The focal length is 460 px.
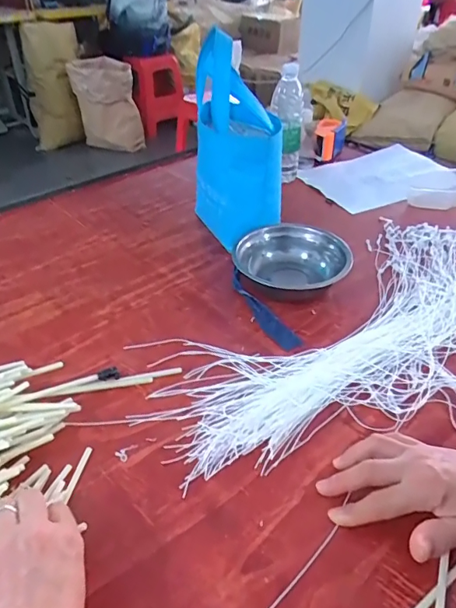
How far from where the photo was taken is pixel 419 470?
14.33 inches

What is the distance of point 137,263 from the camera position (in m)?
0.712

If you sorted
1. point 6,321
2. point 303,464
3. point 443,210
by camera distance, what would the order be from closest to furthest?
point 303,464
point 6,321
point 443,210

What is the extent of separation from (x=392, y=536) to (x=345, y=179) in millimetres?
728

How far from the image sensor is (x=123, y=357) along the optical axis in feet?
1.804

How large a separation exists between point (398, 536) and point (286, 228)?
446mm

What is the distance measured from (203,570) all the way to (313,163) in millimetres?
855

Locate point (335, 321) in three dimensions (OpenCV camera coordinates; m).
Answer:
(0.140, 0.023, 0.592)

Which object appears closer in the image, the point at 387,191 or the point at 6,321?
the point at 6,321

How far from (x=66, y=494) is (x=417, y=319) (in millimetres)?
439

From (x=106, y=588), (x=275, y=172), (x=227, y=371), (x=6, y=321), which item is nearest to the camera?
(x=106, y=588)

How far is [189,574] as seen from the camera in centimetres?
36.2

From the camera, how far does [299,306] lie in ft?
2.040

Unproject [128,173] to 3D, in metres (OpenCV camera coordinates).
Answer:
(-0.216, -0.284, 0.994)

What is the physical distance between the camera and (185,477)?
0.420 m

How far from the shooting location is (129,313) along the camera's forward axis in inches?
24.22

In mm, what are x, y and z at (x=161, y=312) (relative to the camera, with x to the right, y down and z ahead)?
(-89, 12, 613)

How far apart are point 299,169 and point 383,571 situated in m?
0.787

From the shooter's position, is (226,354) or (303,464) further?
(226,354)

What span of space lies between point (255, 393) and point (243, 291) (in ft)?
0.598

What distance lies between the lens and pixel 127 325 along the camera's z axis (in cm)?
59.5

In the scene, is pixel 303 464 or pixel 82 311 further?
pixel 82 311

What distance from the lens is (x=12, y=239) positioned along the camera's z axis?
76.8 centimetres
